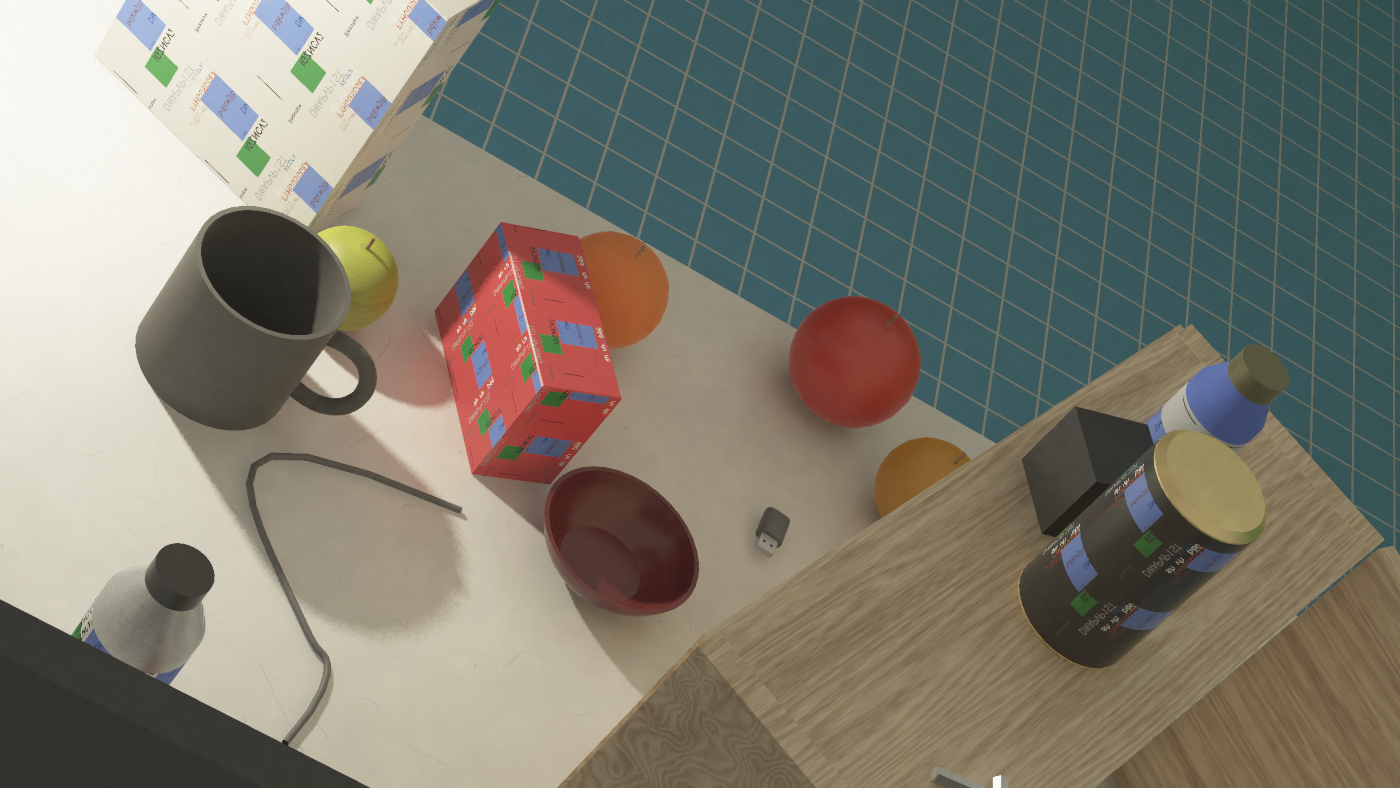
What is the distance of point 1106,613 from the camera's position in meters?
1.455

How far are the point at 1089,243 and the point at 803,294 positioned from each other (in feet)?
1.524

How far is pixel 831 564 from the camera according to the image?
1.440 meters

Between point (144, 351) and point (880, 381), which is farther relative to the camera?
point (880, 381)

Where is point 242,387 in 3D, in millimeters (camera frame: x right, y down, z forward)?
(-247, -4, 1618)

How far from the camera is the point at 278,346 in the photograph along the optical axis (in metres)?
1.595

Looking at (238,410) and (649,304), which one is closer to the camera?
(238,410)

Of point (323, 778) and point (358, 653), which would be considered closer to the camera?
point (323, 778)

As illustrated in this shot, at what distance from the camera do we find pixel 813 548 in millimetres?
1838

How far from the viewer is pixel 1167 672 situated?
1523mm

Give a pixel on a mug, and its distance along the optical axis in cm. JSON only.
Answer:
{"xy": [234, 352], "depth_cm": 159.7}

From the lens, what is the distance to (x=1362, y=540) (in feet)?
5.521

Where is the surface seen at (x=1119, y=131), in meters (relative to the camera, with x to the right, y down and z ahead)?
(0.491, -0.307, 3.501)

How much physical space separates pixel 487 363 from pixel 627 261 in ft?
0.422

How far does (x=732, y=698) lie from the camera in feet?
4.452

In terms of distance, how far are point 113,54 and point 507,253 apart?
26.6 cm

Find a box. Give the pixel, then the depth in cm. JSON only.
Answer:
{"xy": [526, 354], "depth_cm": 168.7}

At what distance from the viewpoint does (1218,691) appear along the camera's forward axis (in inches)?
70.18

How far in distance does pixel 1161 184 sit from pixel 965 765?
7.077 feet
